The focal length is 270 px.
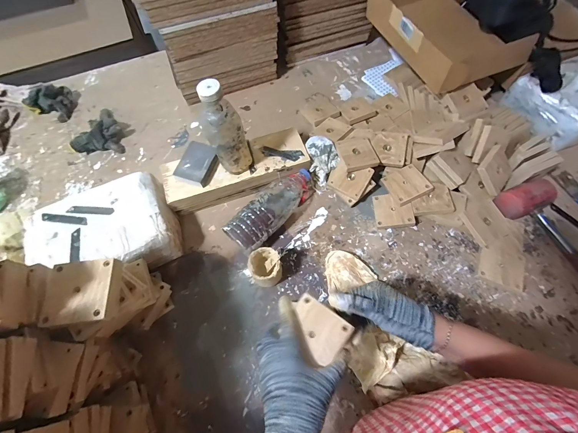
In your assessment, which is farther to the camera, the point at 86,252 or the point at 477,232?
the point at 477,232

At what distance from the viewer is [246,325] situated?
21.40 inches

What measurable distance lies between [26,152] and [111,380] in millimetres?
687

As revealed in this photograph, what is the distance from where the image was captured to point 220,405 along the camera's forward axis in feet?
1.571

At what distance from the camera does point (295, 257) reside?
2.000 ft

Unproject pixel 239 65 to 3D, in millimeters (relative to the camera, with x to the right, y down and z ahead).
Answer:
(-137, -418, 749)

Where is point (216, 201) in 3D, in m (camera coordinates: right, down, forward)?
(-0.173, -0.036, 0.650)

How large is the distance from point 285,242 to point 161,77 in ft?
2.181

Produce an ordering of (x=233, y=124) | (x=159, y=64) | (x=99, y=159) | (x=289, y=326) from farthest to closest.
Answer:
(x=159, y=64), (x=99, y=159), (x=233, y=124), (x=289, y=326)

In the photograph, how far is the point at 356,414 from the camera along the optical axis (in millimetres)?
459

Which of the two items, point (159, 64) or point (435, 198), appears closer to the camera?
point (435, 198)

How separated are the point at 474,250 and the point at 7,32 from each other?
2515 millimetres

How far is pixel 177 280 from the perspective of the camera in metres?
0.594

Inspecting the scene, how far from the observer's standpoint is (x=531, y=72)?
2.293ft

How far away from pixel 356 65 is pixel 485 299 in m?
0.764

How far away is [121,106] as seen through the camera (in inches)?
32.19

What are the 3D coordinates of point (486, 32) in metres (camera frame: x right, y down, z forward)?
(0.548, -0.509, 0.750)

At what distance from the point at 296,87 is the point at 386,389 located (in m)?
0.804

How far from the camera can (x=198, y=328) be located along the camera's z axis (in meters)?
0.548

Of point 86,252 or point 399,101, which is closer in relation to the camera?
point 86,252

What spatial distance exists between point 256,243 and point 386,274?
28.7cm

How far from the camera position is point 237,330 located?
541 mm

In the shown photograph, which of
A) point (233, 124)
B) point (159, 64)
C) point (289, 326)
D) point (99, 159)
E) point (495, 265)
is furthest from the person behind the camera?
point (159, 64)
